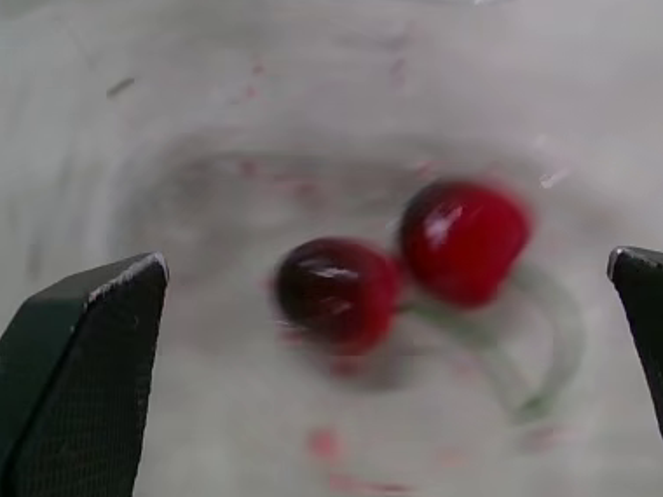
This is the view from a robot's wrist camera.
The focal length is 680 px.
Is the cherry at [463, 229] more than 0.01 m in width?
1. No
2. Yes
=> 2.
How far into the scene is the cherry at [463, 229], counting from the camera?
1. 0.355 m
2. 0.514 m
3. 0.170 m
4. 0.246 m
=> 3.
